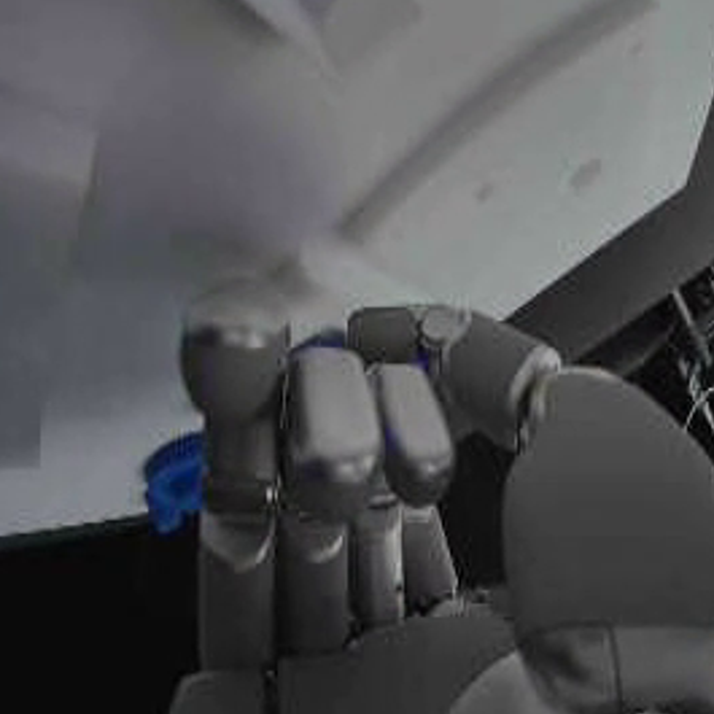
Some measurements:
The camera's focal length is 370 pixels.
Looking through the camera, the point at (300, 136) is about 8.7 centimeters away.
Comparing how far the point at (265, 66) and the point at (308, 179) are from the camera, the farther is the point at (308, 179).
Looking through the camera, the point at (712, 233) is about 26.5 centimeters away.
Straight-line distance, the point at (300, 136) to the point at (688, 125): 17.0 centimeters.
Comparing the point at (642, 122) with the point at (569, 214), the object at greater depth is the point at (569, 214).
